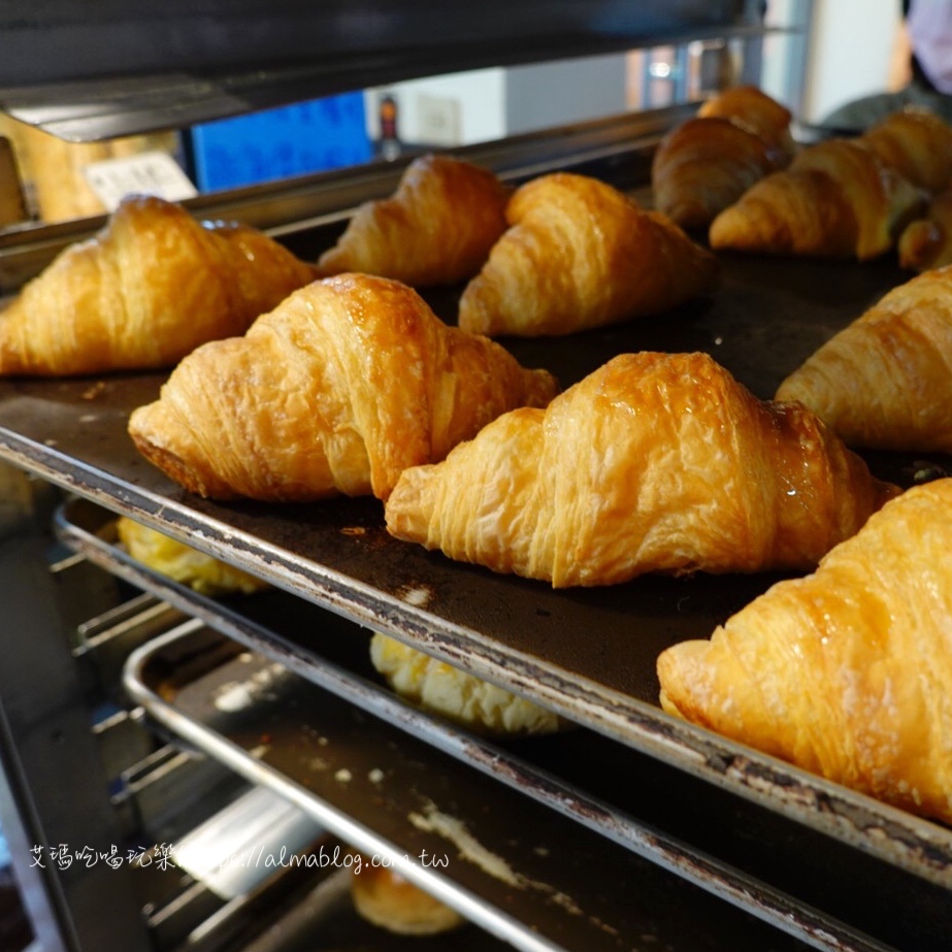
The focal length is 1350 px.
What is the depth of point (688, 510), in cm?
62.7
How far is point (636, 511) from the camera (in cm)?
62.9
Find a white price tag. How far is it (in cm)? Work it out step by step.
Position in the image: (138, 178)
Edge pixels: (84, 178), (193, 183)
Apparent size = √((193 - 84)² + (183 - 178)²) = 109 px
True size ≈ 8.0 cm
Depth = focal length · true size / apparent size = 1350 · 8.0 / 109 = 99.1 cm
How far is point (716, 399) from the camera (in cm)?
62.9
